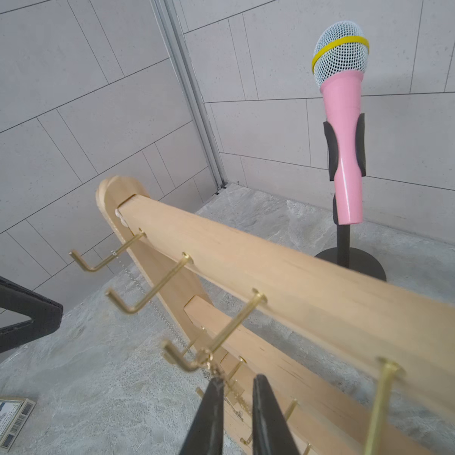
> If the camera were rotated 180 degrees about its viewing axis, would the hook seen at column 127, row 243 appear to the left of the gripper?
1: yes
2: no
2: no
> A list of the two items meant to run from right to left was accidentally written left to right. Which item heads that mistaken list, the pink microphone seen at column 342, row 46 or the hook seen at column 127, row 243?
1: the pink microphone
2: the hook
2: the hook
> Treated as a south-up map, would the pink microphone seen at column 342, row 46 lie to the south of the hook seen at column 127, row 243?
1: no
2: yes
2: yes
